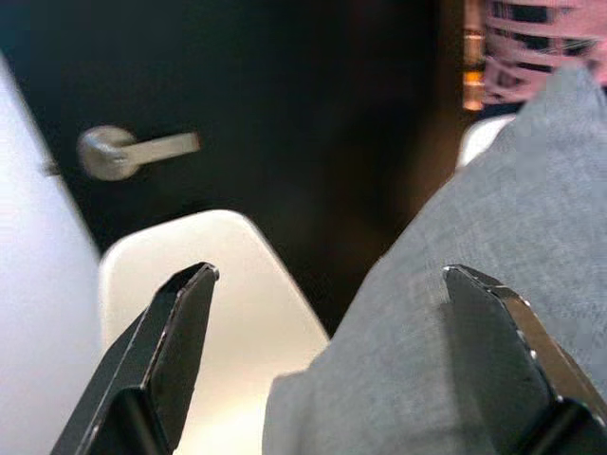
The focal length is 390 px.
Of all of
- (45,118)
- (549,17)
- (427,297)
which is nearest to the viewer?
(427,297)

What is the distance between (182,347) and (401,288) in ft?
0.271

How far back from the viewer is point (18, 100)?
0.435m

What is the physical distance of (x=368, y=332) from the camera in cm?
14.0

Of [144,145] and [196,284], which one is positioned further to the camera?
[144,145]

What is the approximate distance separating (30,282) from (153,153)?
0.249 metres

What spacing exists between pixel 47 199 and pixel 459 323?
0.553 metres

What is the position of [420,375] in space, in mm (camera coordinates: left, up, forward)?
(-35, -45, 117)

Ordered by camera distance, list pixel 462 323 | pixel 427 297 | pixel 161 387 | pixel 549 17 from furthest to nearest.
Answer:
pixel 549 17, pixel 427 297, pixel 462 323, pixel 161 387

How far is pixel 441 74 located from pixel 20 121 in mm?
797

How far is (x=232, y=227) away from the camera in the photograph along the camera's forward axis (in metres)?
0.550

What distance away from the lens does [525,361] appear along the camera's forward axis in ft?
0.240

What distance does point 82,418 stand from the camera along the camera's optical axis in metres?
0.062

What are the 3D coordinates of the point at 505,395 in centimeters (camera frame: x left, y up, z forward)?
(-4.1, -3.5, 7.9)

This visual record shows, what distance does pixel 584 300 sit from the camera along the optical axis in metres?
0.104

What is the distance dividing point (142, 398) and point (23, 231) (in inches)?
21.55

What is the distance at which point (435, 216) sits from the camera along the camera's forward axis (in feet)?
0.482

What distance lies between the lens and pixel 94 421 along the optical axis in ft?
0.202

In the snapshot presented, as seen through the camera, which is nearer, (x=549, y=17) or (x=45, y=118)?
(x=45, y=118)

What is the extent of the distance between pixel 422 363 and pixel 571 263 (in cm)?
5.2

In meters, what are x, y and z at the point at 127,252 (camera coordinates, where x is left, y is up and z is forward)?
(0.233, -0.034, 0.502)

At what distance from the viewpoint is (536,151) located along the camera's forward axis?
0.138m
